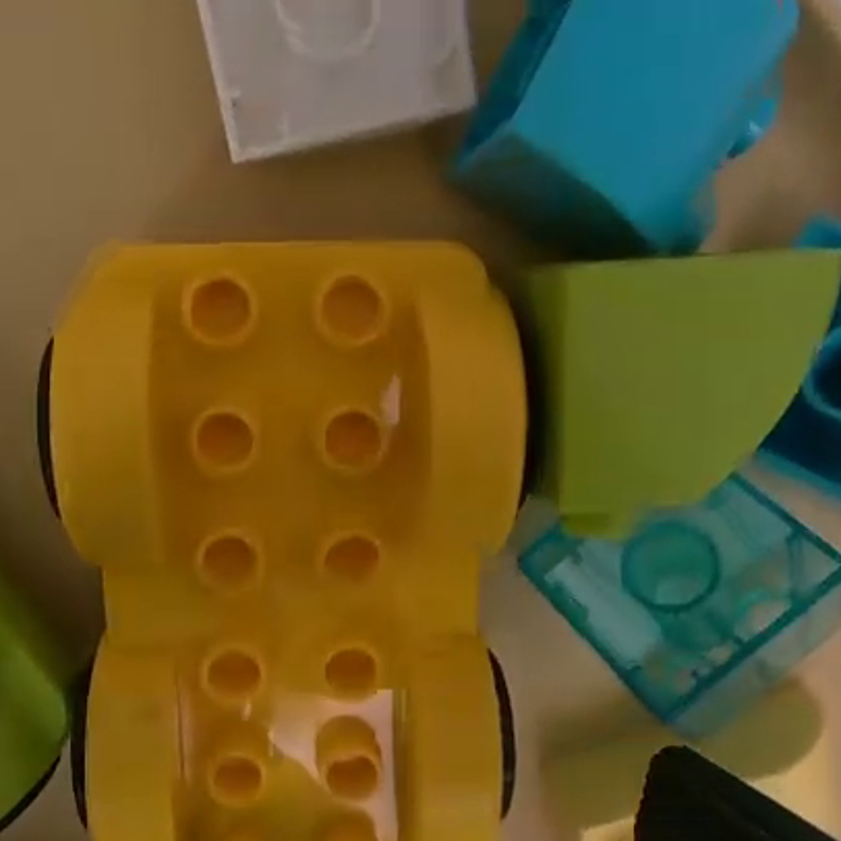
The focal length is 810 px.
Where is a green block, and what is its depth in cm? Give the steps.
Location: (670, 361)
Edge pixels: (678, 259), (694, 503)
Apparent span = sqrt((694 - 678)**2 + (503 - 259)**2) = 245 px
Real span ~ 2.9 cm
Depth = focal length * real span / apparent span = 810 * 2.9 / 245 = 9.6 cm
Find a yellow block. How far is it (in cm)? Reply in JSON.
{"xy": [288, 423], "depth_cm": 10.3}
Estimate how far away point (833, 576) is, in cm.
11.7
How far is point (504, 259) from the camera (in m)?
0.12
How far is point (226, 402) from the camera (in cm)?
10.1
